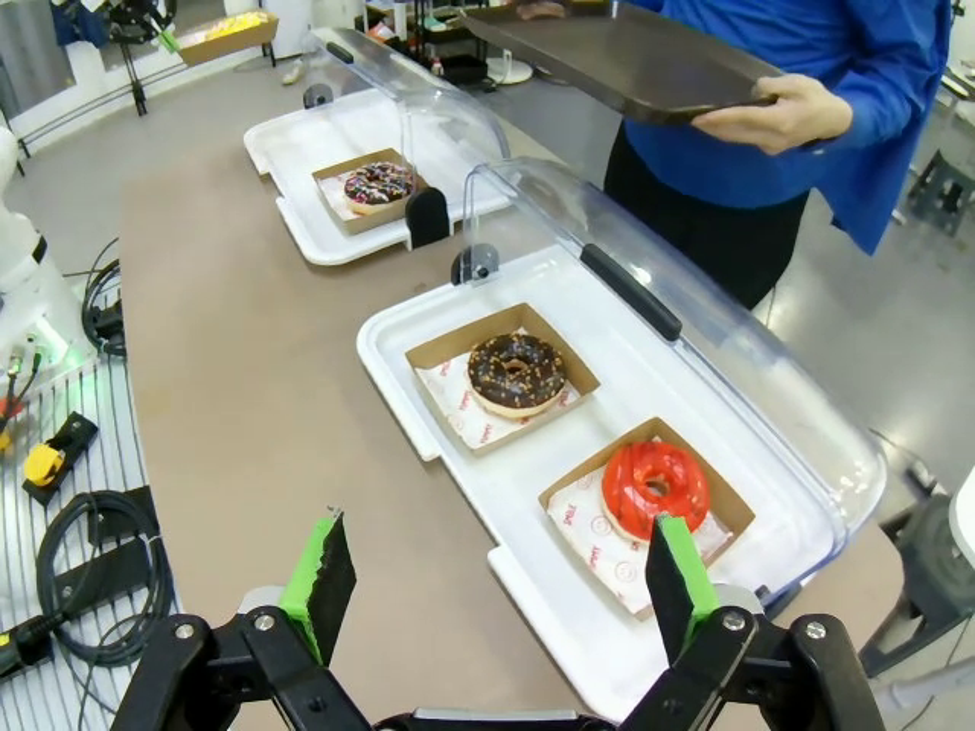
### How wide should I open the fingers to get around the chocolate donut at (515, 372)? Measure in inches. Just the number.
3.5

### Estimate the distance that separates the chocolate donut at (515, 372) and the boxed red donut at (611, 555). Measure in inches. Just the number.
7.4

